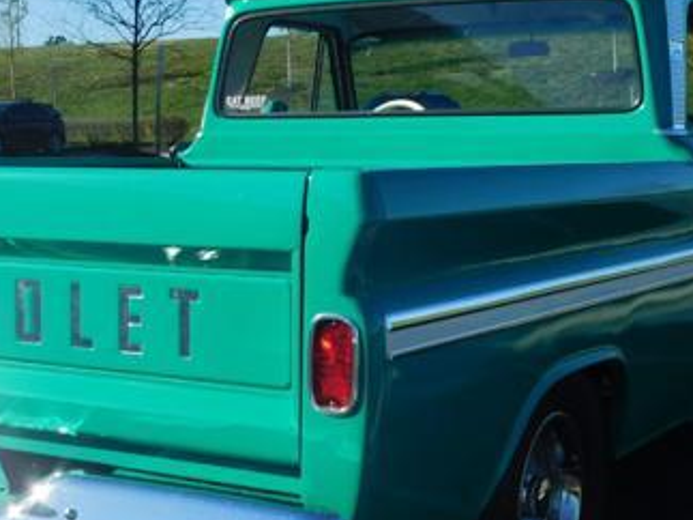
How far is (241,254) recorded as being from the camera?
284 cm

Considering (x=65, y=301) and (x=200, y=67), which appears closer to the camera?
(x=65, y=301)

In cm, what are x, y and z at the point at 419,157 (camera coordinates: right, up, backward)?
(27, 38, -496)

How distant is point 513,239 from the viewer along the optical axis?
3276 mm

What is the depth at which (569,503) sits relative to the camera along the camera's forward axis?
3.81m

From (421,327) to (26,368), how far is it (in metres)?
0.97

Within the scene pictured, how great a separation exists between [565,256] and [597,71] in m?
1.51

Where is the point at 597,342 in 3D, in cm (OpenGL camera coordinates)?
(69, -23, -371)

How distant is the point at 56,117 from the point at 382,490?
36.1m

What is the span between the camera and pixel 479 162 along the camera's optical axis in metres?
4.90

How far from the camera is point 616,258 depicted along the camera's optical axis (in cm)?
385

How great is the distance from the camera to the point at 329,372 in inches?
109

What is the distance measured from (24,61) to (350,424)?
74.8m

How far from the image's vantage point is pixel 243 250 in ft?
9.28

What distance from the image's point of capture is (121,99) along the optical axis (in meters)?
59.7

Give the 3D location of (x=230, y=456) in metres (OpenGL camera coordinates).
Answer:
(-0.25, -0.43, -2.89)

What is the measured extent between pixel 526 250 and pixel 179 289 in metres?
0.92

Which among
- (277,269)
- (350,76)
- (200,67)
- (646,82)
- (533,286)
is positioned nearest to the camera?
(277,269)

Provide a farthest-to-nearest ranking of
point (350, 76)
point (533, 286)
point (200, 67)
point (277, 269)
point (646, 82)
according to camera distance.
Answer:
point (200, 67) → point (350, 76) → point (646, 82) → point (533, 286) → point (277, 269)

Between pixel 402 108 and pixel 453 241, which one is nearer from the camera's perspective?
pixel 453 241

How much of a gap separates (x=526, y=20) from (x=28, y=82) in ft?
214

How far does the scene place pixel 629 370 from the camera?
397cm
